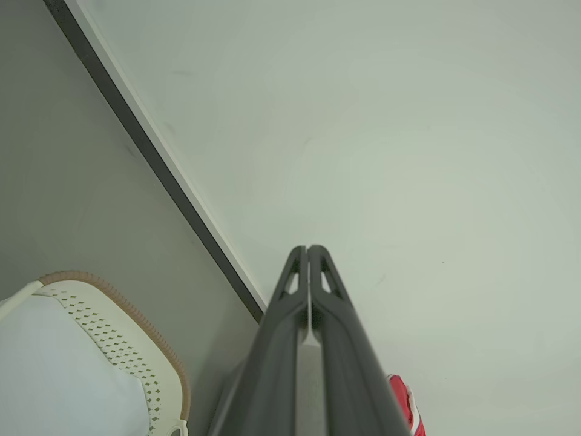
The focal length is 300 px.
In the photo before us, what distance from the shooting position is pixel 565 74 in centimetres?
49.6

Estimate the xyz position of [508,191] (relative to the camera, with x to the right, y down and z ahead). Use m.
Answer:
(0.479, -0.060, 0.626)

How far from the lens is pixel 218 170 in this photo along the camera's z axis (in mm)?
710

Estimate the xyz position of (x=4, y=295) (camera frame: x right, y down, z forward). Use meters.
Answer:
(-0.392, 0.106, 0.397)

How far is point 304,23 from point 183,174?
16.45 inches

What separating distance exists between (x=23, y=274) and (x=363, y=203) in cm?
63.4

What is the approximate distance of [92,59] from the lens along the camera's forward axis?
60.9 centimetres

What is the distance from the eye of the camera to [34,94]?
20.14 inches

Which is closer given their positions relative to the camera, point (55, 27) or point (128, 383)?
point (128, 383)

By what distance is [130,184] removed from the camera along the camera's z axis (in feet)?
2.159

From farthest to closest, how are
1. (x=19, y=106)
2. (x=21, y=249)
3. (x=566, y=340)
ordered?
(x=566, y=340), (x=19, y=106), (x=21, y=249)

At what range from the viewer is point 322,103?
59.5 centimetres

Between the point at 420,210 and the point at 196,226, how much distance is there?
573 millimetres

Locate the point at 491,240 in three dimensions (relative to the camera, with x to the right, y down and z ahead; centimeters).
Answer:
(49.3, 5.5, 69.5)

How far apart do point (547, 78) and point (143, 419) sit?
2.939ft

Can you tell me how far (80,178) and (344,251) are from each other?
0.600m

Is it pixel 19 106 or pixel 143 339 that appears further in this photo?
pixel 19 106

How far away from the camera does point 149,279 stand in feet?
2.080

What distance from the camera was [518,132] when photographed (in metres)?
0.561

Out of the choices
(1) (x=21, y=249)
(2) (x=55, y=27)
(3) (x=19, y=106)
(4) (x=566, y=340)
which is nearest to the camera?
(1) (x=21, y=249)

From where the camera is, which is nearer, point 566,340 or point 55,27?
point 55,27

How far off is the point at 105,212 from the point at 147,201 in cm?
11.7

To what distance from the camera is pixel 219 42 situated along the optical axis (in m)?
0.566
